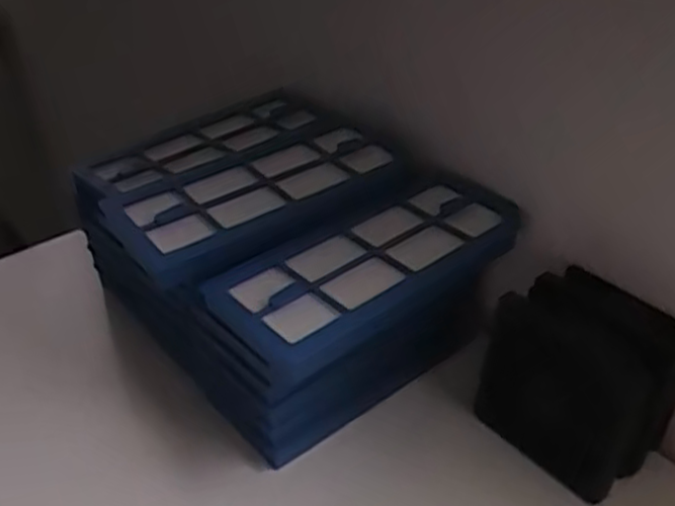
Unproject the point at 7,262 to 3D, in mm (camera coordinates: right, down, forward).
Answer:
(-288, 8, 653)

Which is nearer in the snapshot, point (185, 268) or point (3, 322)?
point (185, 268)

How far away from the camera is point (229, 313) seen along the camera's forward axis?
17.05 inches

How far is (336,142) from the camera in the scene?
554 mm

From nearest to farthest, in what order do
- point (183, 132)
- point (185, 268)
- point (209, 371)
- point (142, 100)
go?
point (185, 268) → point (209, 371) → point (183, 132) → point (142, 100)

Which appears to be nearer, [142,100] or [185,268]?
[185,268]

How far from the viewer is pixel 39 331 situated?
2.043 ft

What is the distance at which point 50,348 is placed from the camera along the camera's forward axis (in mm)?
607

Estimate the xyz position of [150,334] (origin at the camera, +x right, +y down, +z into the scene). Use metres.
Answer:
(-0.143, 0.062, 0.574)

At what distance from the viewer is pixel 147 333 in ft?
1.89

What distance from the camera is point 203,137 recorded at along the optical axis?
59.5 cm

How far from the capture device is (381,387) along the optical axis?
508mm

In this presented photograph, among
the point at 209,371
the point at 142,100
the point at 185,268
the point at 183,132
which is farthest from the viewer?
the point at 142,100

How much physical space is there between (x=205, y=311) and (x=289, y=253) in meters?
0.07

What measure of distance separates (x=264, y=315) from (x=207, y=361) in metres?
0.12

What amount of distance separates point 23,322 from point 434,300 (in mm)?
359

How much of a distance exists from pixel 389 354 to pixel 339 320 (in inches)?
3.24

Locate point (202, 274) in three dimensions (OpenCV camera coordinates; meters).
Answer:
(-0.081, 0.013, 0.453)

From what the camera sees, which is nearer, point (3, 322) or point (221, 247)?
point (221, 247)

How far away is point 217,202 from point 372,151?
0.397ft

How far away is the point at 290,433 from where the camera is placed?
0.46 m

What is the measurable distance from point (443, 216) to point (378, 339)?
0.10 meters

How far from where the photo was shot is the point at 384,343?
472 millimetres
